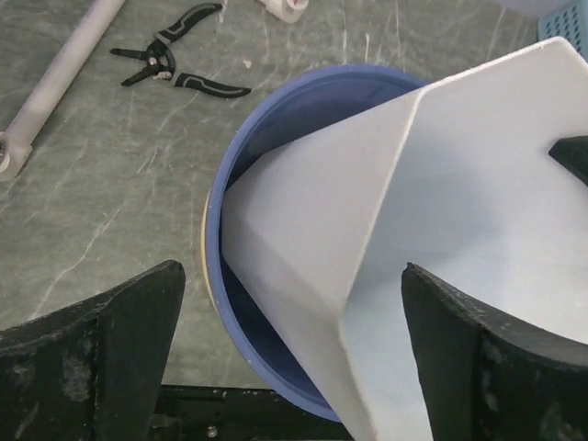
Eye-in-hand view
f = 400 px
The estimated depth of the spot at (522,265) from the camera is 27 cm.
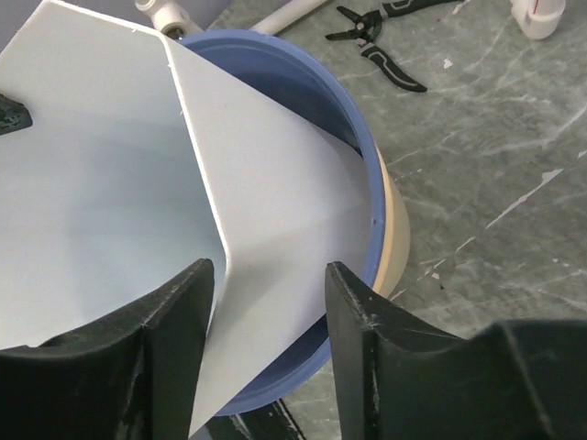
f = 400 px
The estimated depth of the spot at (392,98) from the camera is 51 cm.
